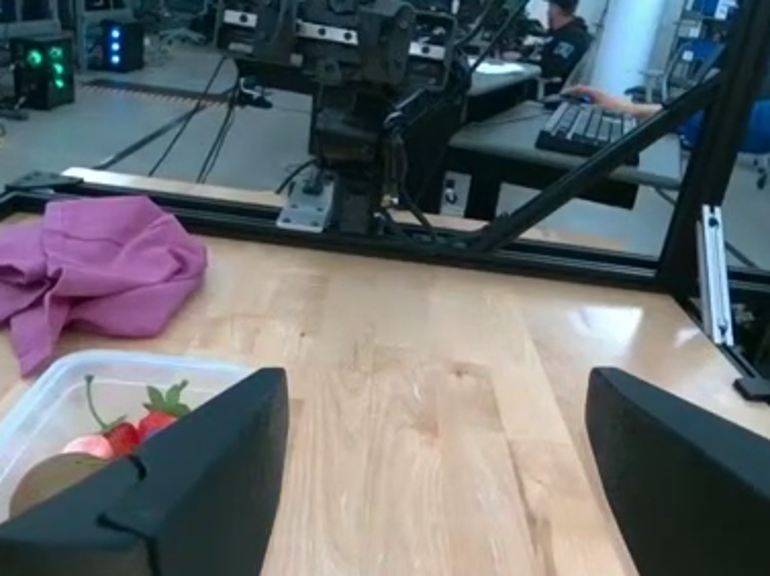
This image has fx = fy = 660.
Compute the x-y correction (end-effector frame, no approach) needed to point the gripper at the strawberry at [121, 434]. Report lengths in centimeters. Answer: left by 15.6, then down by 14.6
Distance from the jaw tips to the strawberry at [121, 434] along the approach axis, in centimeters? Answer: 22.0
